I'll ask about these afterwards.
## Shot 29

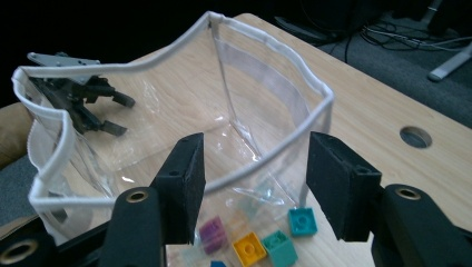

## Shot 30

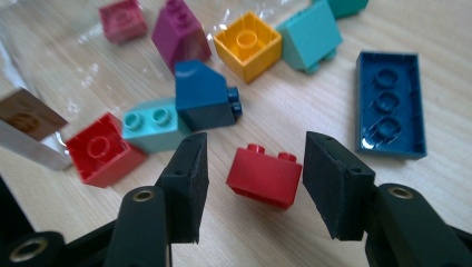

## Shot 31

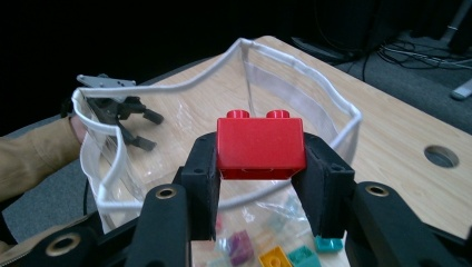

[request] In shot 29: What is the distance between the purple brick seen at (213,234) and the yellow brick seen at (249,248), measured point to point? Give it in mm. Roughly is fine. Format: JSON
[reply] {"estimate_mm": 49}
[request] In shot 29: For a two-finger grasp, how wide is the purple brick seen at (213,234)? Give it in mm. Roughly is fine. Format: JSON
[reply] {"estimate_mm": 34}
